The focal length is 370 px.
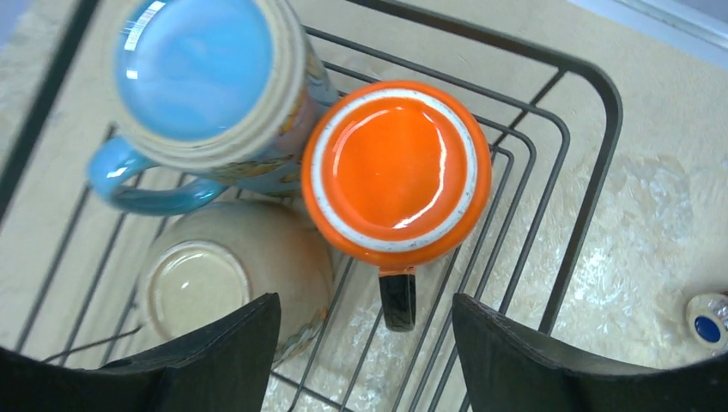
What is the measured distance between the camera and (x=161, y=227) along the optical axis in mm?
282

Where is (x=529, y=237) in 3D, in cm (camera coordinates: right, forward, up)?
(8.1, 18.9, -1.4)

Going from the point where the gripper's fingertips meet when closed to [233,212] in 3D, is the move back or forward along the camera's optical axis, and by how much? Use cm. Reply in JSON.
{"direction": "forward", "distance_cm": 5.9}

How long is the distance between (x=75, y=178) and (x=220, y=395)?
303 millimetres

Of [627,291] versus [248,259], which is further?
[627,291]

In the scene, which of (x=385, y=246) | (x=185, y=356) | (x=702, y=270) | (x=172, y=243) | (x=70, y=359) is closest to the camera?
(x=185, y=356)

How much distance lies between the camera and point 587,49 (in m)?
0.260

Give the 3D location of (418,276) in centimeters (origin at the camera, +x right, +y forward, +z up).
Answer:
(3.3, 26.0, -4.6)

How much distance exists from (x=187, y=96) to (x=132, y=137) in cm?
2.7

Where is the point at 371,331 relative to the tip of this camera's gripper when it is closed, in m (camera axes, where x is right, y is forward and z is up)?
(0.003, 0.113, -0.048)

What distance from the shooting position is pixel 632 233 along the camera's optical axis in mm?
246

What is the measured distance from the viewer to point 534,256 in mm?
252

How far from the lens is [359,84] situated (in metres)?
0.274

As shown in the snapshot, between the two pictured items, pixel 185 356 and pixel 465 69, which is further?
pixel 465 69

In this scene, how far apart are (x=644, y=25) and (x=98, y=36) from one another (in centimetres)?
42.4

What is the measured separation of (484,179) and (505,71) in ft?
0.537

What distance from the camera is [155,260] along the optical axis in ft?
0.631

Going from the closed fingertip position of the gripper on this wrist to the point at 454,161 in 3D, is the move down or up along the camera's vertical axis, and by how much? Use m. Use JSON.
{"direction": "up", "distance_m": 0.054}

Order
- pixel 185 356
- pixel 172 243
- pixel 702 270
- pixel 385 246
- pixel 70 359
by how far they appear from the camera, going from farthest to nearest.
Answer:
1. pixel 70 359
2. pixel 702 270
3. pixel 172 243
4. pixel 385 246
5. pixel 185 356

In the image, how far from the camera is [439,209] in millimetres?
136

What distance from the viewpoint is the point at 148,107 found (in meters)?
0.142

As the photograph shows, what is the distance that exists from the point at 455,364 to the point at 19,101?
16.14 inches

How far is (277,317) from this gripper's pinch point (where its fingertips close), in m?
0.034

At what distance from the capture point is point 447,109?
0.459 feet

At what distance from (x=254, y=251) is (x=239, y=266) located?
11mm

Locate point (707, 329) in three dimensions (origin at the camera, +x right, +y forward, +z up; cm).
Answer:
(19.6, 21.4, -6.9)

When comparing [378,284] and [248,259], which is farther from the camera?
[378,284]
